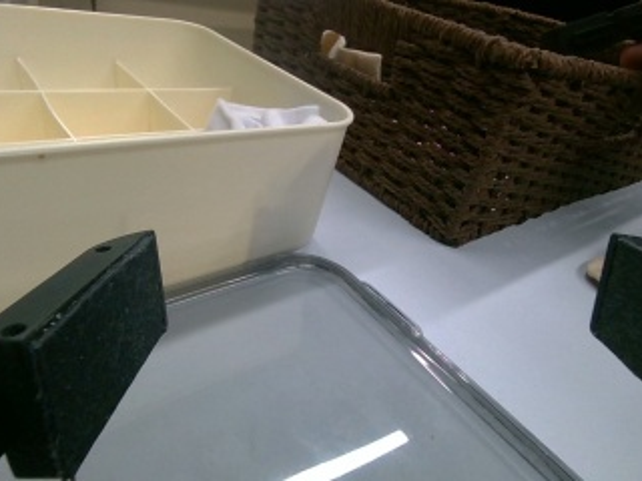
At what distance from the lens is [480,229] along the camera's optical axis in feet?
0.944

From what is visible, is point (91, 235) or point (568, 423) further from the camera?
point (568, 423)

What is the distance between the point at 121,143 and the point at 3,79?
7.68 inches

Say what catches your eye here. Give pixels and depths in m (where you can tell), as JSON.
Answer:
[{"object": "clear tray", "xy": [309, 383]}, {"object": "cream divider box", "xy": [111, 191], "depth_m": 0.151}]

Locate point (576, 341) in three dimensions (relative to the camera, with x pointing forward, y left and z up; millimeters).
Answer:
(225, -135, -53)

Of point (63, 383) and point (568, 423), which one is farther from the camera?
point (568, 423)

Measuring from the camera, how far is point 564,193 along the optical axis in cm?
35.1

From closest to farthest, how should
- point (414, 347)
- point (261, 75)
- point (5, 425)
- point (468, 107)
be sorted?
point (5, 425), point (414, 347), point (468, 107), point (261, 75)

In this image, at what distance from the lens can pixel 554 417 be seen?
0.181 m

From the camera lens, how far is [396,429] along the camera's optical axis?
16.1cm

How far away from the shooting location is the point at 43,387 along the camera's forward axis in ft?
0.181

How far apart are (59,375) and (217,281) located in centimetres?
14.8

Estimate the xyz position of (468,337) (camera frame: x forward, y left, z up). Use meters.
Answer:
(0.211, -0.072, -0.048)

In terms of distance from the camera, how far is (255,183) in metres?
0.190

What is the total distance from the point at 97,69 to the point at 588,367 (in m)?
0.349

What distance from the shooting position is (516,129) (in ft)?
0.781

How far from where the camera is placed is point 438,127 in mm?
260

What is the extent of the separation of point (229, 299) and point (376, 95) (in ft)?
0.582
